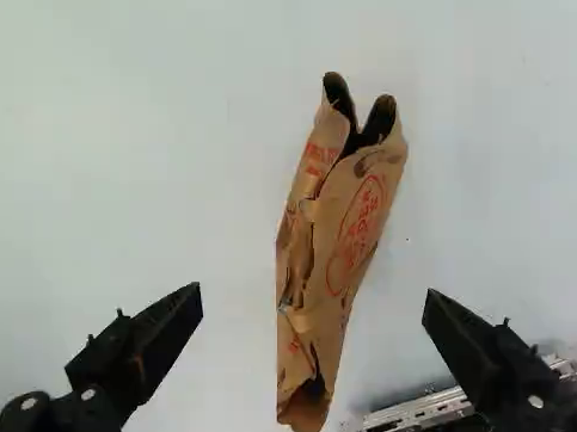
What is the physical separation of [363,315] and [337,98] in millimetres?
521

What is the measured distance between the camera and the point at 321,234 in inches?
11.37

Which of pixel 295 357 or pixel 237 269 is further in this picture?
pixel 237 269

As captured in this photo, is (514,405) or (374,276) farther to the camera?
(374,276)

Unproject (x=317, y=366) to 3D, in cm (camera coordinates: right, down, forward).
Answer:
(3.0, 15.9, 29.4)

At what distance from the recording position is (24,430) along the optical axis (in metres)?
0.092

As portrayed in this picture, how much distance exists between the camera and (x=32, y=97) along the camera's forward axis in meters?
0.663

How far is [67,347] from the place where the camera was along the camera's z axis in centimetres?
80.5

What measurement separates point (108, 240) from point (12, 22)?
48.7 centimetres

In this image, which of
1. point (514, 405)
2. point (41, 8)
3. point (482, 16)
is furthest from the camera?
point (41, 8)

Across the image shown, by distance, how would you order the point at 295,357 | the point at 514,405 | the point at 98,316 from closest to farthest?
the point at 514,405
the point at 295,357
the point at 98,316

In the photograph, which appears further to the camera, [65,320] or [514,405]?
[65,320]

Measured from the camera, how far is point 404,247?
580 mm

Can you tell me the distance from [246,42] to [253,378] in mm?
757

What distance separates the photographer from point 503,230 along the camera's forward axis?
1.762 ft

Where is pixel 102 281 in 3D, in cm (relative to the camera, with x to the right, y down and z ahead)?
(-45.7, 16.1, 73.5)

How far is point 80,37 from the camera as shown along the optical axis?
2.025 ft

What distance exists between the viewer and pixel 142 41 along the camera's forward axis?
596 millimetres

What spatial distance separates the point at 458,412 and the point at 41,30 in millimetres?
1158

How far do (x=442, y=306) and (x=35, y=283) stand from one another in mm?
970

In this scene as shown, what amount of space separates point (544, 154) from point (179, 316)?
657 mm

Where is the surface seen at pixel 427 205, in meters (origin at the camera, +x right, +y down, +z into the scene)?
(0.277, -0.021, 0.557)

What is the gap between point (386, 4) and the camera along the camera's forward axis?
0.505m
